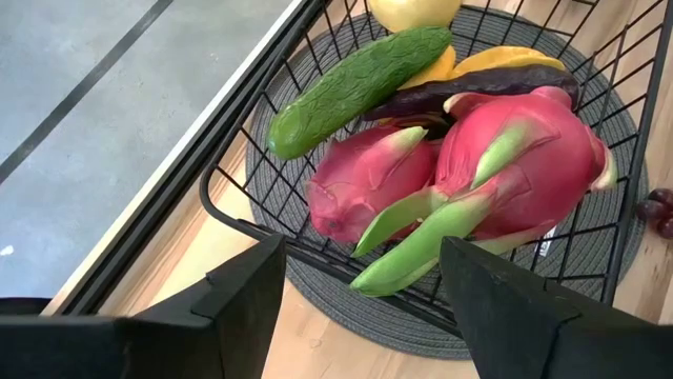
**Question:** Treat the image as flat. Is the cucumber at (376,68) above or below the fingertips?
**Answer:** above

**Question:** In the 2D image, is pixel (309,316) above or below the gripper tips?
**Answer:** below

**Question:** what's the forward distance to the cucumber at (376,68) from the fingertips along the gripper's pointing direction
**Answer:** 15.5 centimetres

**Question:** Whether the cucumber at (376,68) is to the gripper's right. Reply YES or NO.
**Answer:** YES

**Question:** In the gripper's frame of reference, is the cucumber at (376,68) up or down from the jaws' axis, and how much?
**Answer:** 5.6 centimetres up

